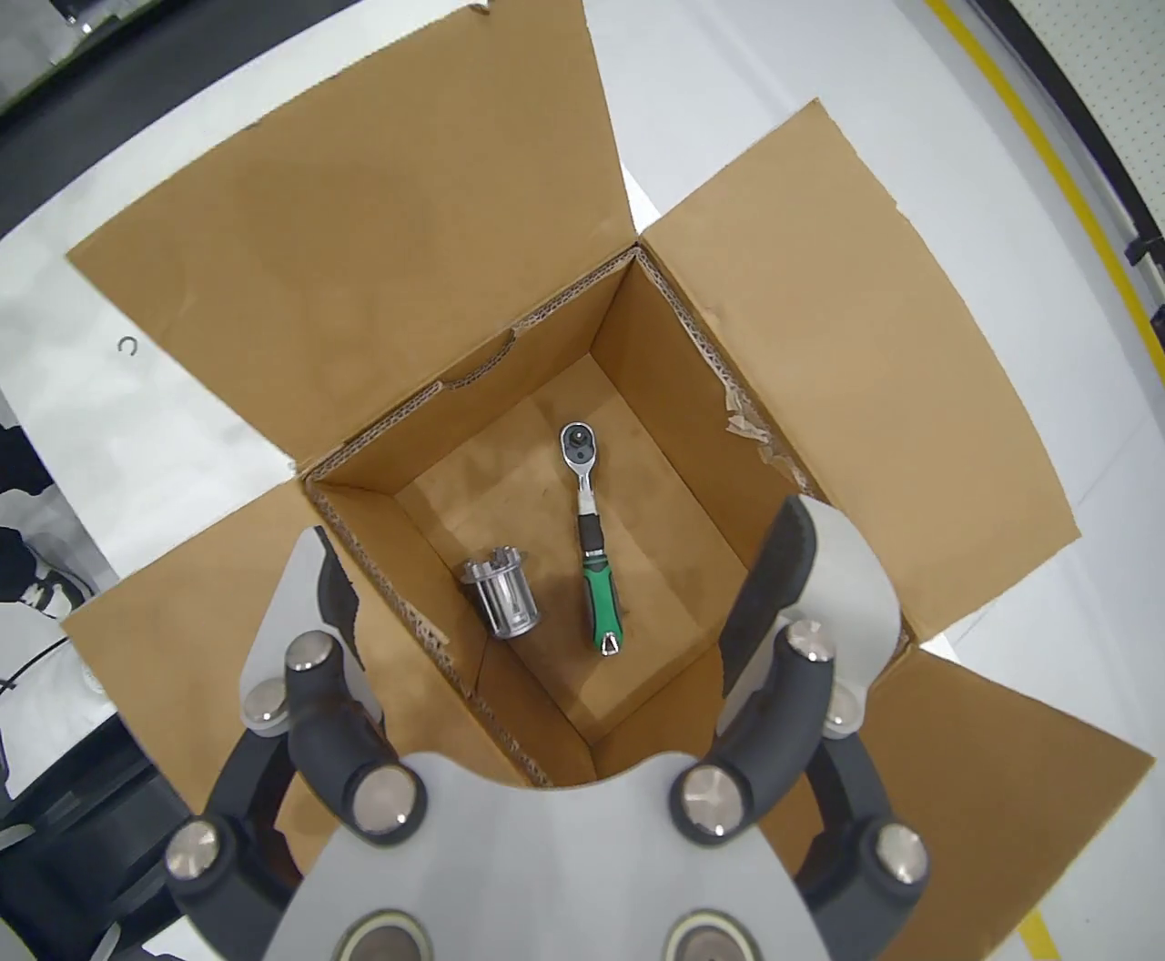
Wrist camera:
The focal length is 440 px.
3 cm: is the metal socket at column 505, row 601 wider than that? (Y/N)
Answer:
Y
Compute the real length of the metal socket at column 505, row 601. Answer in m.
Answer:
0.065 m
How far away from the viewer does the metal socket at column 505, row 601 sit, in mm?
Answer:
345 mm
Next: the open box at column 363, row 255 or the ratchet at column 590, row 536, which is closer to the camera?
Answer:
The open box
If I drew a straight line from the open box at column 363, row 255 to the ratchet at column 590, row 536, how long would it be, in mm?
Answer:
264 mm
